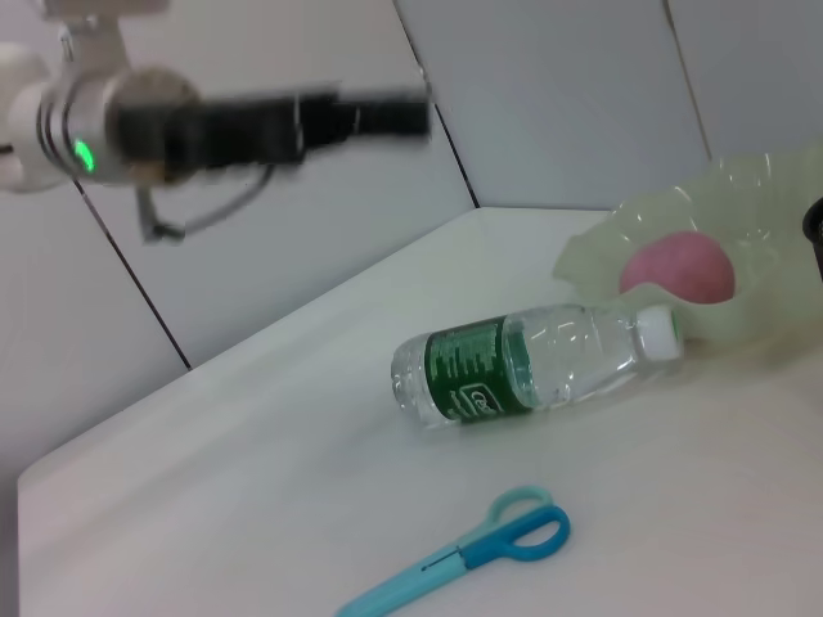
[request] From this vantage point, how far off is the bottle? Reply in plain English.
[reply] Looks like 45.2 cm.
[request] More than 4 cm wide: is that true of the bottle?
[reply] Yes.
[request] What does the bottle measure lengthwise? Reply in plain English.
[reply] 17.5 cm, roughly.
[request] What depth does the camera see the pale green fruit plate at? Reply in plain English.
[reply] The pale green fruit plate sits about 56.7 cm away.
[request] What is the Euclidean distance between the bottle at pixel (549, 356) and the pale green fruit plate at pixel (750, 202)? Reply in plain English.
[reply] approx 22.6 cm
